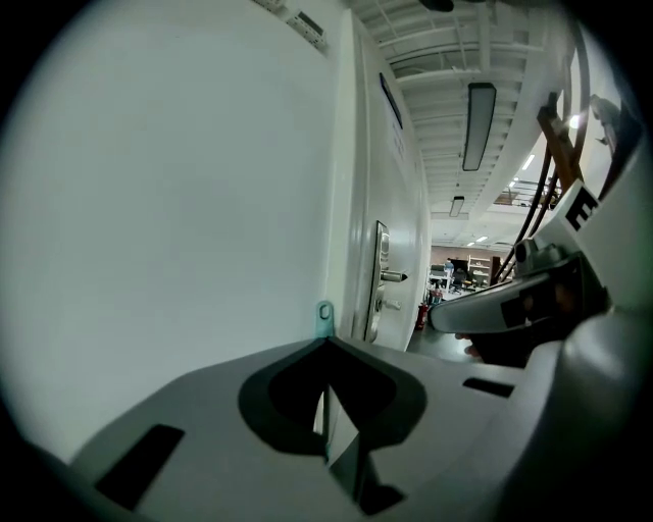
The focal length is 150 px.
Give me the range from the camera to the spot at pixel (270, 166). 12.5 centimeters.
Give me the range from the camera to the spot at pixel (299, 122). 14.1 centimeters.
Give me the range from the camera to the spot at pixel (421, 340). 178.9 centimeters.
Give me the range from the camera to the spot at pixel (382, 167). 35.1 centimeters.
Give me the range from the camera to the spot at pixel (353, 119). 18.3 centimeters.
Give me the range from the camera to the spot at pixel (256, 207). 12.1 centimeters.
